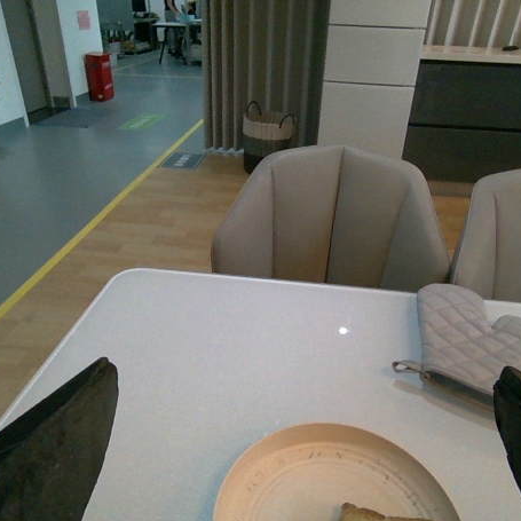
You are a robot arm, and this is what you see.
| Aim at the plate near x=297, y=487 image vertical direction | Down |
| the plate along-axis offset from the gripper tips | 22 centimeters |
